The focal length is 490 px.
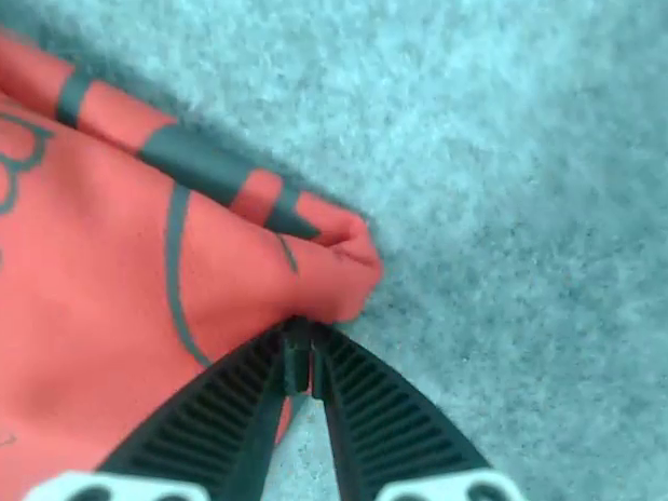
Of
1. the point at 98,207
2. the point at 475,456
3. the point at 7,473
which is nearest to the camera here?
the point at 475,456

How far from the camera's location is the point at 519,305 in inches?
5.05

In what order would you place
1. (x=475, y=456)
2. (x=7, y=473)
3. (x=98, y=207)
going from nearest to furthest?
(x=475, y=456) → (x=98, y=207) → (x=7, y=473)

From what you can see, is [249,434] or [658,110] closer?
[249,434]

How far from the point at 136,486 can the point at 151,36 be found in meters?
0.088

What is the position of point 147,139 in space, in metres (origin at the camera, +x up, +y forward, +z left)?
(0.023, 0.103, 0.039)

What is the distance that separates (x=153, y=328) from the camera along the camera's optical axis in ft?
0.386

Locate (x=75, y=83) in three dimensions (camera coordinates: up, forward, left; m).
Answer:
(0.033, 0.099, 0.052)

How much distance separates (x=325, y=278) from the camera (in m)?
0.114

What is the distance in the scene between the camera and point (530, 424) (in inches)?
5.50

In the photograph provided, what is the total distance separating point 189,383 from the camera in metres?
0.098

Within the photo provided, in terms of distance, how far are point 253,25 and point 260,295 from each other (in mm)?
60

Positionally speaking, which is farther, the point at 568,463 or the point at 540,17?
the point at 568,463

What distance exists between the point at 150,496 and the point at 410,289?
77mm

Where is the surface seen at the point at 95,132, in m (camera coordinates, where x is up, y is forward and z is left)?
(0.024, 0.102, 0.049)

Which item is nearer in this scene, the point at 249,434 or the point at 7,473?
the point at 249,434

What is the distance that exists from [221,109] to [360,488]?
0.272 feet

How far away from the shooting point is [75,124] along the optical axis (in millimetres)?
101

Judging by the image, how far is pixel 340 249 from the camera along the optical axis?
114 mm

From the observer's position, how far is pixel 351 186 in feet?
0.384

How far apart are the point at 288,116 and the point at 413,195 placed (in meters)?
0.035

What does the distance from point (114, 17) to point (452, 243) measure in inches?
3.62

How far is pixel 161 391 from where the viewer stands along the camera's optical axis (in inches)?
4.96
